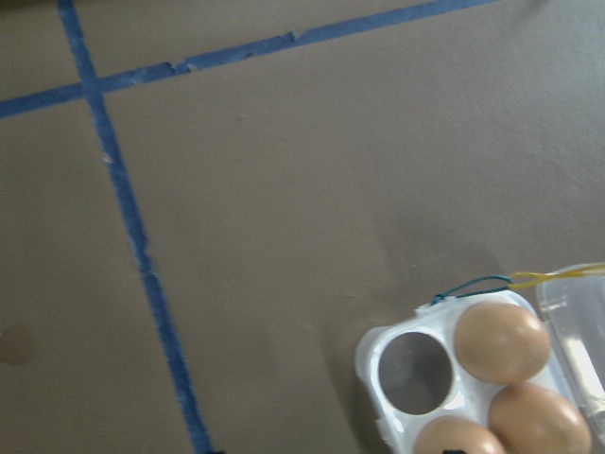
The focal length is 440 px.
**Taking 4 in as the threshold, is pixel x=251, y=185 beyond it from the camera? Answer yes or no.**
yes

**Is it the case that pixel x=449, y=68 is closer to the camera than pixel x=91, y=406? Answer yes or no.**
no

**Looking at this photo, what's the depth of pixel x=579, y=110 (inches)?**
Pixel x=579, y=110 has a depth from the camera of 12.1 in.

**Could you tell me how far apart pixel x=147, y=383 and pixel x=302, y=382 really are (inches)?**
The Euclidean distance from pixel x=147, y=383 to pixel x=302, y=382 measures 3.4 in.

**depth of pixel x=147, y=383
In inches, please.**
Pixel x=147, y=383 is at a depth of 9.6 in.

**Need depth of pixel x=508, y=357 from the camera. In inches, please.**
The camera depth at pixel x=508, y=357 is 8.8 in.

